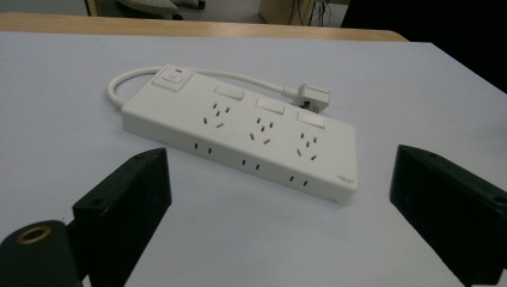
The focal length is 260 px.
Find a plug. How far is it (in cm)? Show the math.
Position in the image: (312, 98)
Opposite edges: (298, 93), (328, 103)
Apparent size = √((328 − 298)² + (103 − 93)²) = 32 px
Physical size ≈ 3.5 cm
Distance from the camera = focal length × physical size / apparent size = 260 × 3.5 / 32 = 28.4 cm
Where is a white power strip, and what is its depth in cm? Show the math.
Position in the image: (193, 111)
Opposite edges: (138, 93), (355, 168)
Apparent size = √((355 − 138)² + (168 − 93)²) = 230 px
Physical size ≈ 20.9 cm
Distance from the camera = focal length × physical size / apparent size = 260 × 20.9 / 230 = 23.6 cm
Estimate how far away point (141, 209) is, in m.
0.077
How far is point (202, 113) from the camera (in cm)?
23.7
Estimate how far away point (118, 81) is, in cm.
27.0
